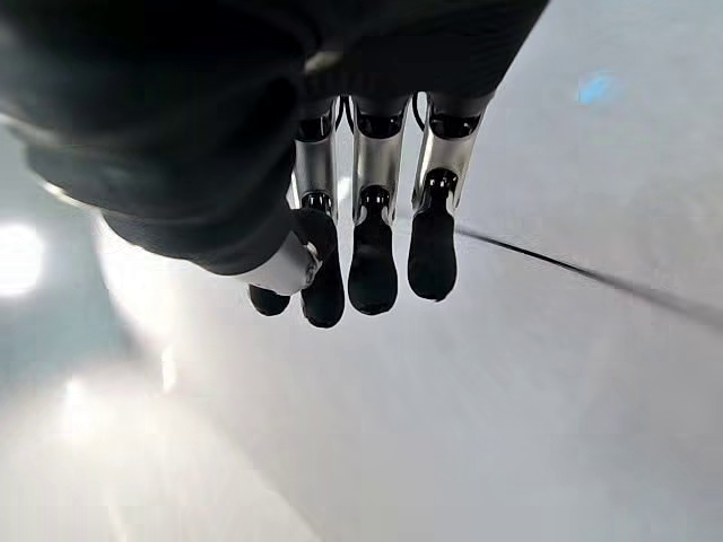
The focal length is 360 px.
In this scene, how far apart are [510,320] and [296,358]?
1.424ft

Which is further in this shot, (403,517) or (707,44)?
(403,517)

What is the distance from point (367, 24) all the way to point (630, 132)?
0.436m

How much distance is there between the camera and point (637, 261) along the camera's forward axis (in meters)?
0.394

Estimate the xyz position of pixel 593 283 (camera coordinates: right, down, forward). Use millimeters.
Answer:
(298, -4, 425)

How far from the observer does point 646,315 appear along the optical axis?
400mm

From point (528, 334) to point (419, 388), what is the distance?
0.203 metres

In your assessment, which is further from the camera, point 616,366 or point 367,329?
point 367,329

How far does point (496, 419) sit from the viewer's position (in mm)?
541

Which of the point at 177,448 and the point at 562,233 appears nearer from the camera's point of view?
the point at 562,233

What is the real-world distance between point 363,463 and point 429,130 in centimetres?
72.7

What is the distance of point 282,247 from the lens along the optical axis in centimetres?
9.5

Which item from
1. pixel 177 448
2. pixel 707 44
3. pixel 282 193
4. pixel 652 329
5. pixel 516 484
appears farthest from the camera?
pixel 177 448

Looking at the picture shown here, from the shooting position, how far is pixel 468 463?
0.587 metres

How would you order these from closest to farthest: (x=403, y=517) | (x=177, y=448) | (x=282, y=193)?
1. (x=282, y=193)
2. (x=403, y=517)
3. (x=177, y=448)

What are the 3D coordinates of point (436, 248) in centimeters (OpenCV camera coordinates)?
(3.2, -1.3, 12.4)

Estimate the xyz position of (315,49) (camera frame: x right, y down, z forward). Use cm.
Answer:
(-0.5, -4.0, 6.0)

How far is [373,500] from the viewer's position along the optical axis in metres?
0.737

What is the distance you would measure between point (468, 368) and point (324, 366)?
0.288 m

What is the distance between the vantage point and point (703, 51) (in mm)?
318

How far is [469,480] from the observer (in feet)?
1.943

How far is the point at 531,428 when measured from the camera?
0.514 meters

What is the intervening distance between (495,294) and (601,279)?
0.121 meters
